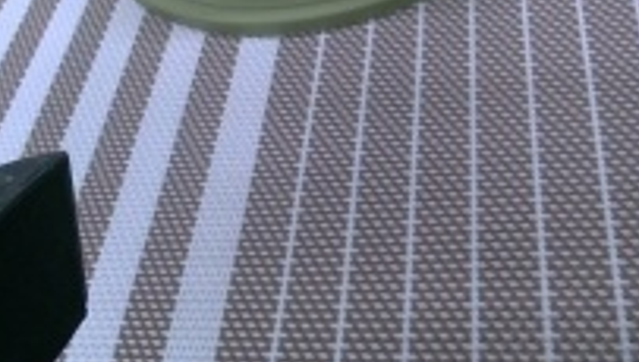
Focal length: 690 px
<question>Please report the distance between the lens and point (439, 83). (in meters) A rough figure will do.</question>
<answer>0.16 m</answer>
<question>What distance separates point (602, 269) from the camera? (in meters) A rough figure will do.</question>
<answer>0.12 m</answer>
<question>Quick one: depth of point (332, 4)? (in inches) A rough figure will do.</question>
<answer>7 in</answer>
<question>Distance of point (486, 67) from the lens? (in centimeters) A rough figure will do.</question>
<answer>16 cm</answer>
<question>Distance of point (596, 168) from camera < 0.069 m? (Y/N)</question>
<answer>N</answer>
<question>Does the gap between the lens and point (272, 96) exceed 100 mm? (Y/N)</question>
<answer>Y</answer>
